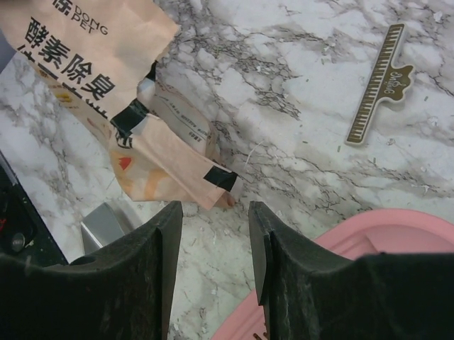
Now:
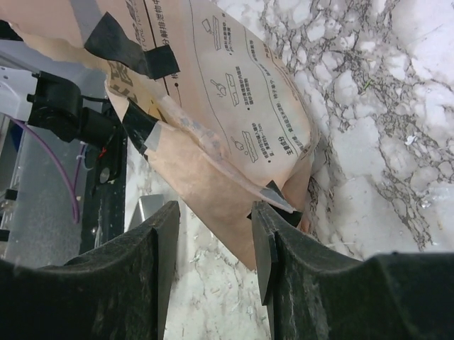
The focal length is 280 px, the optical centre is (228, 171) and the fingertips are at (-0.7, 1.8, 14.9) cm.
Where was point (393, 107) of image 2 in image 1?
[239, 56]
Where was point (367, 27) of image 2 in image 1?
[198, 20]
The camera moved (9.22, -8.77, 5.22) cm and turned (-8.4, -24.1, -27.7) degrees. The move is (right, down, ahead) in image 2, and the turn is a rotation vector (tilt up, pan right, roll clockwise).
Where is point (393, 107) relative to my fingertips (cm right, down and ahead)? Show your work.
Same point in image 1: (239, 56)
Lens distortion: small
Corrected for the turn = (239, 56) rotated by (8.4, 24.1, 27.7) degrees = (450, 37)
Shift in y = 37 - 107 = -70 px
Pixels from centre = 37 - 171 = -134 px
Depth = (focal length * move down - pixels from centre * move ahead) / shift = (280 * (-8.77) - (-134) * 5.22) / (-70) = (-2455.6 - (-699.48)) / (-70) = -1756.12 / (-70) = 25.1 cm
Right of the camera: about 15.0 cm
Down from the camera: about -5.8 cm
From the fingertips = (right, down, depth) - fingertips = (15.0, -5.8, 25.1) - (-0.7, 1.8, 14.9) = (15.7, -7.6, 10.2) cm
Would the fingertips close on that exact spot? no
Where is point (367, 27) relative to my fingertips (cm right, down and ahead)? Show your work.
Same point in image 1: (198, 20)
Lens distortion: small
Corrected for the turn = (198, 20) rotated by (8.4, 24.1, 27.7) degrees = (422, -22)
Shift in x = 422 - 367 = 55 px
Pixels from centre = 422 - 228 = 194 px
Depth = (focal length * move right - pixels from centre * move ahead) / shift = (280 * 9.22 - 194 * 5.22) / 55 = (2581.6 - 1012.68) / 55 = 1568.92 / 55 = 28.5 cm
Right of the camera: about 14.3 cm
Down from the camera: about -14.8 cm
From the fingertips = (right, down, depth) - fingertips = (14.3, -14.8, 28.5) - (-0.7, 1.8, 14.9) = (15.0, -16.6, 13.6) cm
Would the fingertips close on that exact spot? no
